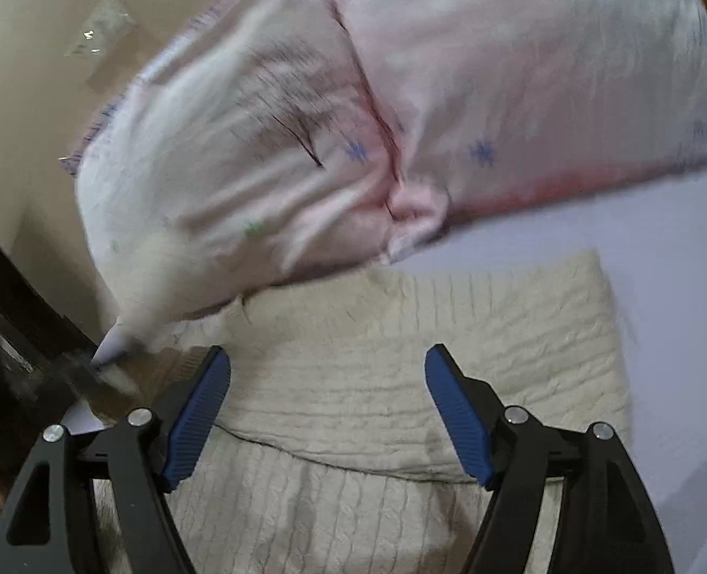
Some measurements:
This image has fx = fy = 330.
(1) Point to a large pink-and-white pillow, then give the depth in cm.
Solution: <437, 91>, 23.7 cm
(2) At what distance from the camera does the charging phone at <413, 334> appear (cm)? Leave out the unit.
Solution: Can't see any charging phone
(3) Camera-to-spot at pixel <441, 290> range (cm)? Leave out the unit.
Solution: 26.3
(4) Point to the cream knitted sweater.
Solution: <384, 374>
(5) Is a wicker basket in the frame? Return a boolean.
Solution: False
